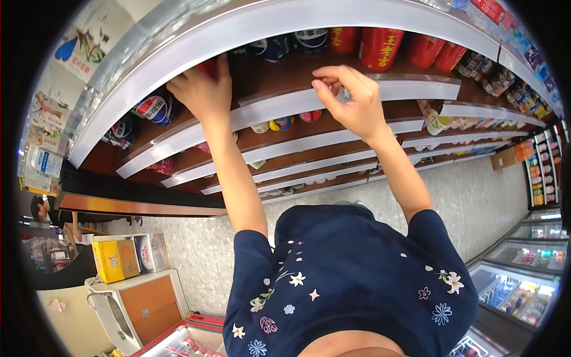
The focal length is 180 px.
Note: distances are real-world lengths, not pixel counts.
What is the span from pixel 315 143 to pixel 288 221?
0.227 meters

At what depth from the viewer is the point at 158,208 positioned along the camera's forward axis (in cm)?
152.2

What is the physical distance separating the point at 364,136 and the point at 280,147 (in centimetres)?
28.6

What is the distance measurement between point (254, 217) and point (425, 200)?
12.98 inches

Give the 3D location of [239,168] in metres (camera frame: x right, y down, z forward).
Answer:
(-0.090, -0.035, 0.278)

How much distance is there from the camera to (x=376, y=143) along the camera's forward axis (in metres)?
0.233

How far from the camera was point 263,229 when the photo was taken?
0.351m

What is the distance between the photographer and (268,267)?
28.5cm

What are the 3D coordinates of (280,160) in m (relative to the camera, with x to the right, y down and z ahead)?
(-0.062, -0.123, 0.734)

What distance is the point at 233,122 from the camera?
0.964 ft

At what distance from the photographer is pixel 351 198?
4.826 feet

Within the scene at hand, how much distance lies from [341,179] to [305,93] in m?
1.070

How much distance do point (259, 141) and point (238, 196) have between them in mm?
276

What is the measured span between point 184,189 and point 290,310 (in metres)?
0.750

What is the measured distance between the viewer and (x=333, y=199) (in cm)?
152.5

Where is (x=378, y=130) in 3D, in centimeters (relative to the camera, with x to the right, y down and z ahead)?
(11.1, -8.1, 22.1)

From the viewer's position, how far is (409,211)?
12.85 inches

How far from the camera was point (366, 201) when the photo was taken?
4.682 ft
